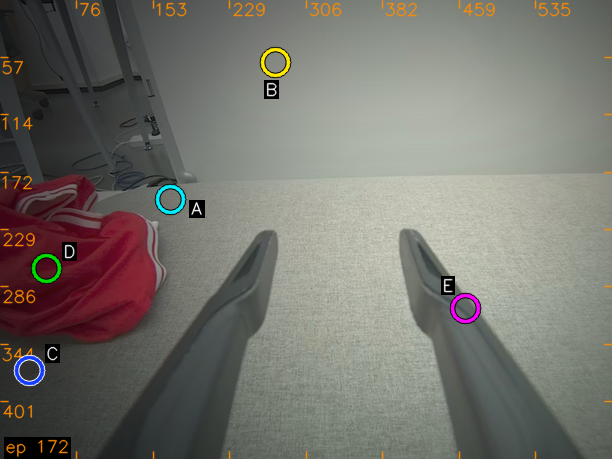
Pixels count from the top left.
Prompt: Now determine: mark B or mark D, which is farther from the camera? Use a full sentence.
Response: Between mark B and mark D, the greater distance from the camera belongs to mark B.

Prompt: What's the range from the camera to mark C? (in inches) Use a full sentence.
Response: The camera sees mark C at a depth of 9.5in.

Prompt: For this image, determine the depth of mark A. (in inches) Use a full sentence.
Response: Mark A has a depth from the camera of 17.2in.

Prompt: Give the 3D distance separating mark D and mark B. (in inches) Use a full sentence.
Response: The estimated distance from mark B to mark D is 19.7in.

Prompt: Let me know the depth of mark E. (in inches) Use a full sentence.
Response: From the viewpoint of this photo, mark E is 2.8in away.

